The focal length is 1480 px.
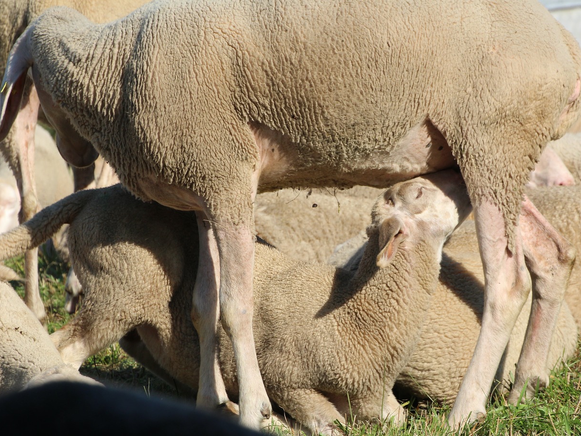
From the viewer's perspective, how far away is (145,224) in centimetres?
731

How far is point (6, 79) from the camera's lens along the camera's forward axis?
7.38 m

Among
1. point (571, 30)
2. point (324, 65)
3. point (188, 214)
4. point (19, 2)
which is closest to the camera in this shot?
point (324, 65)

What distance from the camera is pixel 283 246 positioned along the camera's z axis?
9984mm

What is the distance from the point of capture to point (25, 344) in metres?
6.55

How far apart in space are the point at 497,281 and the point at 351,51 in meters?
1.33

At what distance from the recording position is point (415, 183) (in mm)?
6996

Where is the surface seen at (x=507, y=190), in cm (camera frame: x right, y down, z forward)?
(98, -12, 670)

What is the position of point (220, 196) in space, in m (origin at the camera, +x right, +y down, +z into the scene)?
(-0.31, -0.09, 6.53)

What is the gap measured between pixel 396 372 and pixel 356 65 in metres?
1.40

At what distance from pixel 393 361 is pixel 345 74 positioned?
1300 mm

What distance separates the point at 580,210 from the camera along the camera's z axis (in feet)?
29.2

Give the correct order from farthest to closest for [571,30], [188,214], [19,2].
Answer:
[571,30], [19,2], [188,214]

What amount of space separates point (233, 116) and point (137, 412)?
4.43m

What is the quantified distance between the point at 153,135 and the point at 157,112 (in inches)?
4.1

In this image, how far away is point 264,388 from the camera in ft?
21.4

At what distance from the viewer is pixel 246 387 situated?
21.1 ft

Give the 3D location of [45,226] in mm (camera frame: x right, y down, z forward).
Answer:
(-1225, 44, 7402)

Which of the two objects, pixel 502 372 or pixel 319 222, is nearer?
pixel 502 372

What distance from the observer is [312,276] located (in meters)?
7.28

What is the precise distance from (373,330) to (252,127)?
1061 millimetres

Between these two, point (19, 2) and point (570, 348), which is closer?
point (570, 348)
